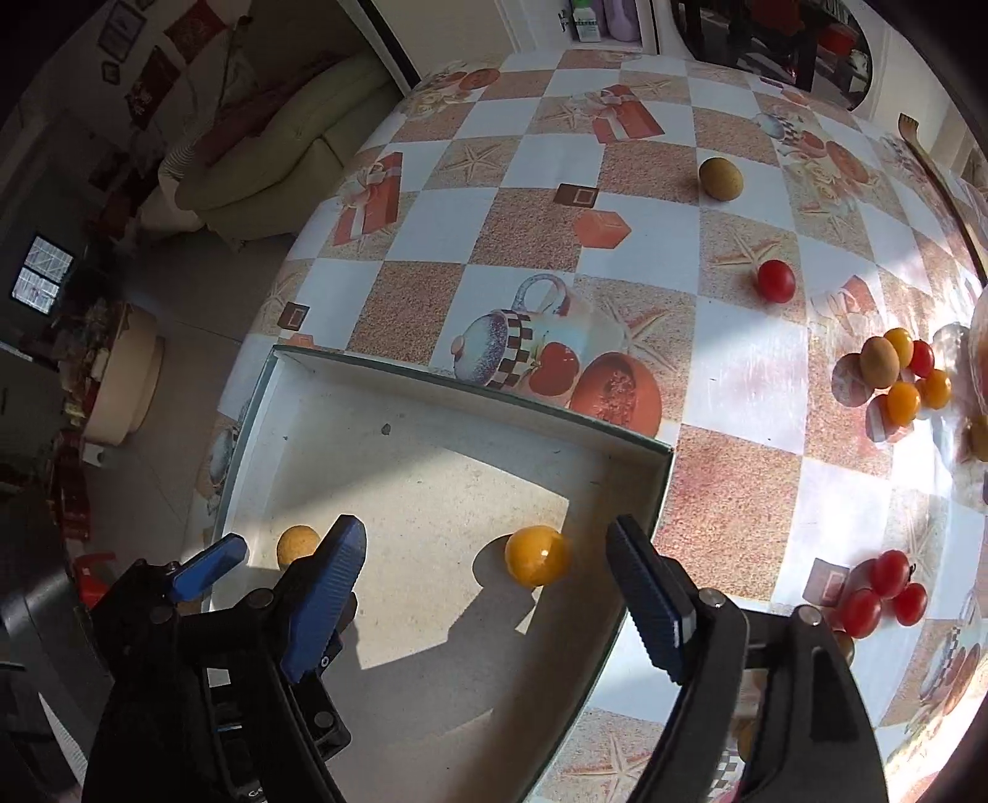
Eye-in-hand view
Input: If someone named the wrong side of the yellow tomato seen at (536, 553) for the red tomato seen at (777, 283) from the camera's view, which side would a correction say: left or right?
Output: Right.
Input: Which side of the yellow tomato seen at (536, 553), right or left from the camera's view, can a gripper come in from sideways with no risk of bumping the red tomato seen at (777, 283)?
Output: Left.
